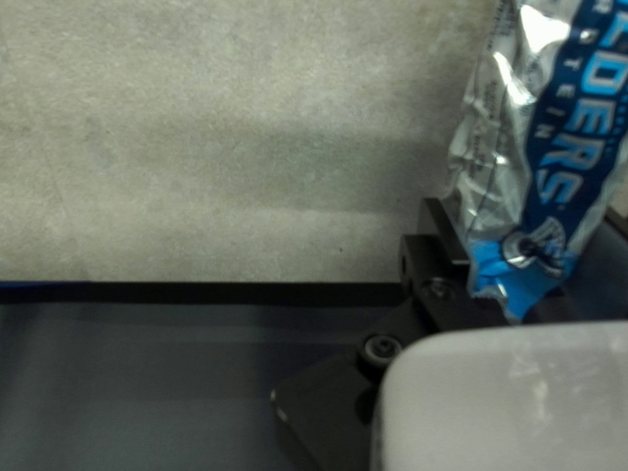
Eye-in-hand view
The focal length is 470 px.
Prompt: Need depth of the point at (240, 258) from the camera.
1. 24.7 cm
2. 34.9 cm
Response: 1

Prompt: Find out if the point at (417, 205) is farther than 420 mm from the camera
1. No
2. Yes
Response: 1

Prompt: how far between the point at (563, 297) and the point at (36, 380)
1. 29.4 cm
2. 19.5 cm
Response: 1

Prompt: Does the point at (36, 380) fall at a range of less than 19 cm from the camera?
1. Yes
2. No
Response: 2

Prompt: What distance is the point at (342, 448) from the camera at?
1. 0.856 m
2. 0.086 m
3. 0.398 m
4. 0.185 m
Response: 2

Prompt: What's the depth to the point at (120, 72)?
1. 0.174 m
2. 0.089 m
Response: 1

